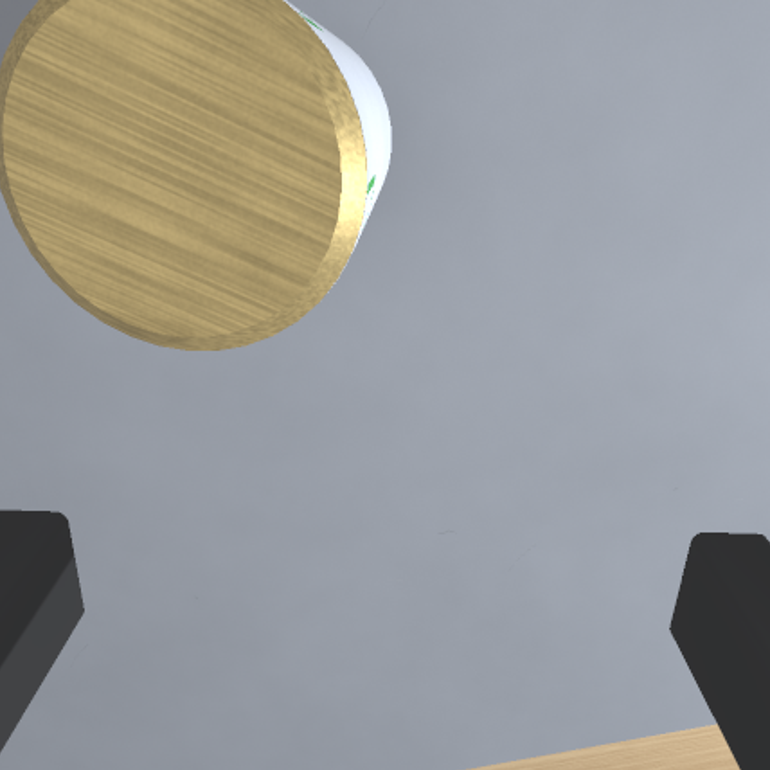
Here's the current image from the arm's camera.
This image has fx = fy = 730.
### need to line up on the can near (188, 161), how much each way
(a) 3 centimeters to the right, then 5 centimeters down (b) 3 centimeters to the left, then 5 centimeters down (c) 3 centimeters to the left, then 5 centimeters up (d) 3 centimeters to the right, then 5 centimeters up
c

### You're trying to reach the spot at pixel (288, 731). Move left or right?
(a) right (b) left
b

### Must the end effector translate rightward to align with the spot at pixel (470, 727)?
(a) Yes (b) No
a

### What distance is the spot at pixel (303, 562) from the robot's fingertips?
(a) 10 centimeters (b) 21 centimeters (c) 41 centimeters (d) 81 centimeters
b

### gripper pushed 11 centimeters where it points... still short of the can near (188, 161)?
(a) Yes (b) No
b

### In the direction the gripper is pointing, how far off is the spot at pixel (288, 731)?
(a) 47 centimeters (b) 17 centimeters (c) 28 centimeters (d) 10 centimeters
b

